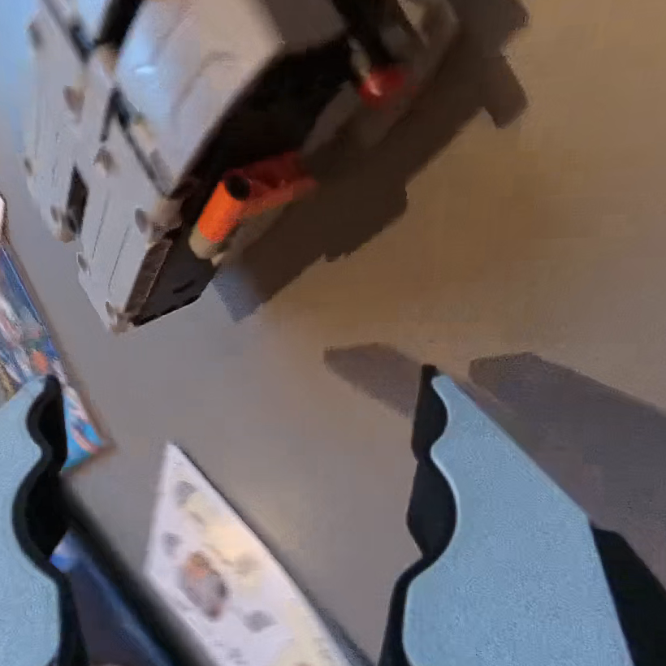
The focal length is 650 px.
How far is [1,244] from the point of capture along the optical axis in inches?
13.26

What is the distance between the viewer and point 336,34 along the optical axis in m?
0.12

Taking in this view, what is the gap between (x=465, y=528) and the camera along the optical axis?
3.53 inches

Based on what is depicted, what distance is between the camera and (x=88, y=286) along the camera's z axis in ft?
0.62

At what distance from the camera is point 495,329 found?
0.16 meters

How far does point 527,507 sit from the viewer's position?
9.5cm

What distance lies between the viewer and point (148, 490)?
12.54 inches

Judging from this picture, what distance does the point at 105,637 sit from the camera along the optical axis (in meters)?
0.34

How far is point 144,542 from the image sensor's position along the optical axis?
34.6 cm
